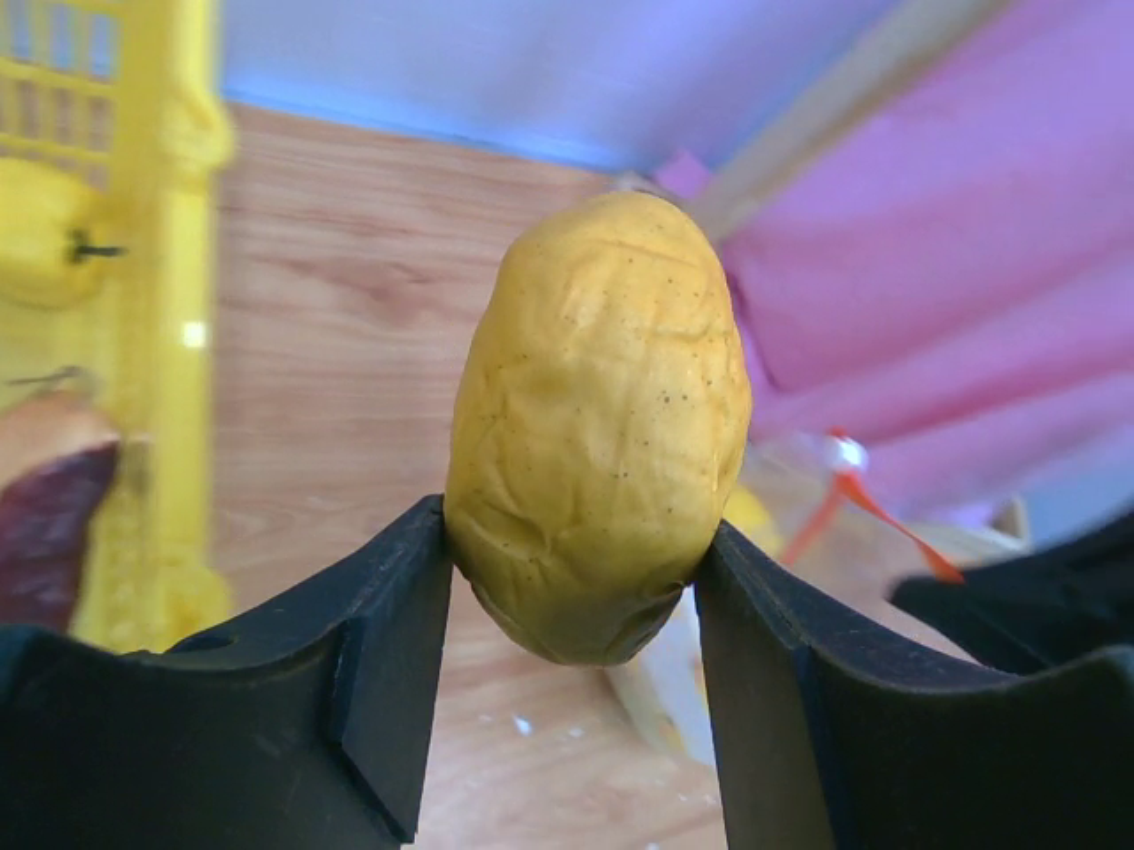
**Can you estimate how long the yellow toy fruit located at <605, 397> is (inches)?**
around 3.5 in

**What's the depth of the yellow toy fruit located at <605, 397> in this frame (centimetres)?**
Estimated at 11.4 cm.

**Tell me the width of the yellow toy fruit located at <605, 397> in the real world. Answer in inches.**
Approximately 2.1 in.

